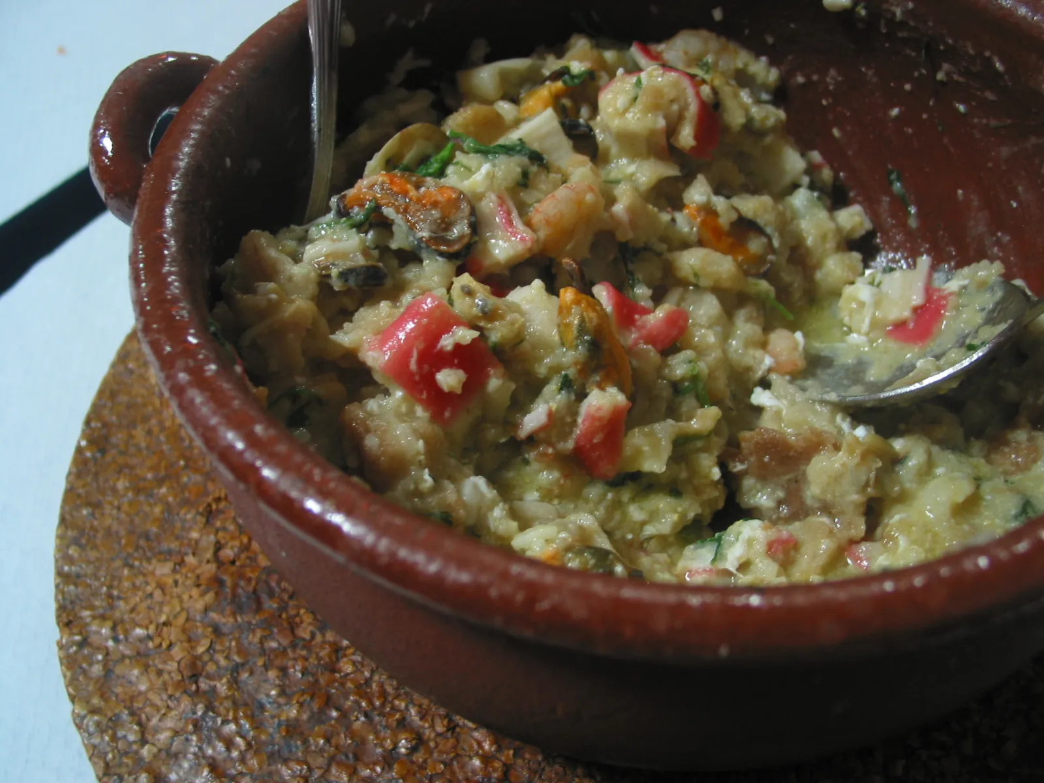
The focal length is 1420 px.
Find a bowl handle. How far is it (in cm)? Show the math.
Pixel: (138, 121)
Edge pixels: (100, 194), (173, 52)
Apparent size = sqrt((173 - 100)^2 + (194 - 52)^2) = 160 px
True size ≈ 3.8 cm
Distance from the camera = focal length * true size / apparent size = 1420 * 3.8 / 160 = 33.7 cm
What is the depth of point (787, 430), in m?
0.355
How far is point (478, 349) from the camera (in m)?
0.325
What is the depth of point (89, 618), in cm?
35.0
